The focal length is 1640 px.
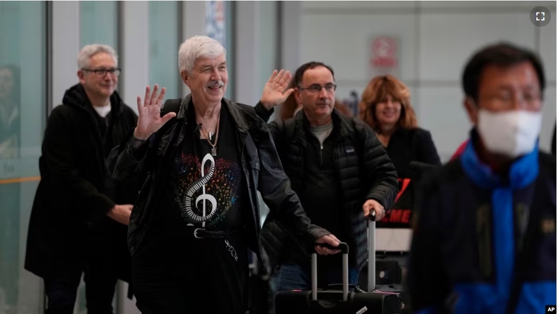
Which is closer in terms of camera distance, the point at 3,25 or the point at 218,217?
the point at 218,217

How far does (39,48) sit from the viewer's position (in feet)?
36.8

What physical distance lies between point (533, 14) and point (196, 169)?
23.0 metres

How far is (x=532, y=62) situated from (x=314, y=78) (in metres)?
5.03

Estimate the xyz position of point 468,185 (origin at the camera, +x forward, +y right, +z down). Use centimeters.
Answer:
(428, 50, 7)

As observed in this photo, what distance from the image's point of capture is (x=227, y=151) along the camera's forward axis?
24.1ft

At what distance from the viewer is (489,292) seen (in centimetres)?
422

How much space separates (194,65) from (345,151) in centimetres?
168

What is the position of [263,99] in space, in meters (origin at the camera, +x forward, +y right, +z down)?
(9.26, -0.08, -0.32)

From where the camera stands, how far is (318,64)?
945cm

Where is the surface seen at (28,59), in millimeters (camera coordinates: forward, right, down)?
(10913, -1670, -651)

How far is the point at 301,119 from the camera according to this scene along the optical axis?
9209 millimetres

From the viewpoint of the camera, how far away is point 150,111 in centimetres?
704

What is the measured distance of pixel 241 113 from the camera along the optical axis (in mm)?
7638

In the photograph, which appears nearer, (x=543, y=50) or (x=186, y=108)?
(x=186, y=108)

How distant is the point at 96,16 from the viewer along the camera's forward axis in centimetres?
1274

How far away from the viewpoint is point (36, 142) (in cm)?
1117

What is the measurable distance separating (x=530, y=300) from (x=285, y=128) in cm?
506

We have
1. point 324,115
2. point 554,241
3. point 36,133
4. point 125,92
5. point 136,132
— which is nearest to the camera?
point 554,241

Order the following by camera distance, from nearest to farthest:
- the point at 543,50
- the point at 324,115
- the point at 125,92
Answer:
the point at 324,115 < the point at 125,92 < the point at 543,50

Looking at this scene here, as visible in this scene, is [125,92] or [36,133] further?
[125,92]

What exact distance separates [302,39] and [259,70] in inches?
300

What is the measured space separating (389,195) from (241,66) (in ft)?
41.4
